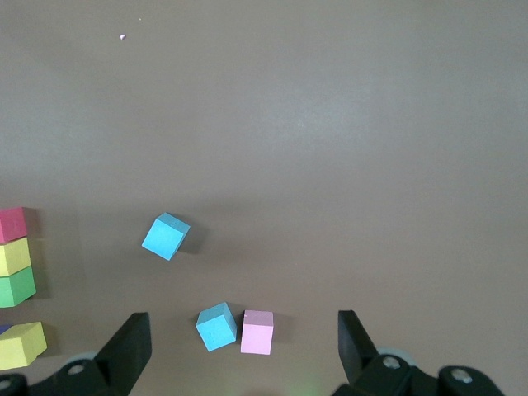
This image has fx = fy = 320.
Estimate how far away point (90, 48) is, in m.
0.595
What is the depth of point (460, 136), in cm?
62.6
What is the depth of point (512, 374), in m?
0.704
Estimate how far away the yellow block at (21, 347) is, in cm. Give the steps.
Real size ≈ 8.2 cm
Endpoints: (19, 325), (24, 365)
Apparent size = √((24 - 19)² + (365 - 325)²) = 40 px
Depth = focal length · real size / apparent size = 320 · 8.2 / 40 = 65.6 cm
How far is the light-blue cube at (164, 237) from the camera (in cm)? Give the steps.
Real size ≈ 7.7 cm
Endpoints: (155, 254), (176, 218)
Apparent size = √((176 - 155)² + (254 - 218)²) = 42 px
Depth = focal length · real size / apparent size = 320 · 7.7 / 42 = 58.7 cm
